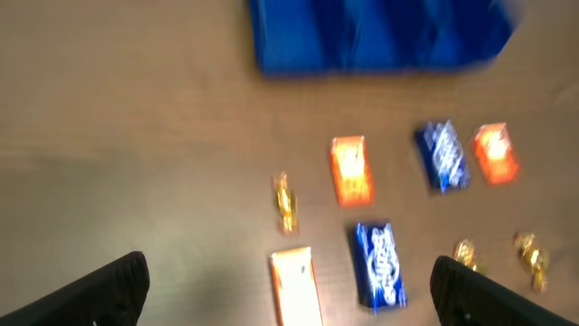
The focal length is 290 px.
> If someone at the camera is told to take the leftmost of the two, which do they pick, the blue packet at (376,263) or the gold candy at (286,197)?
A) the blue packet
B) the gold candy
B
> Is the blue packet at (376,263)'s center x pixel coordinate greater than the gold candy at (286,197)'s?
A) yes
B) no
A
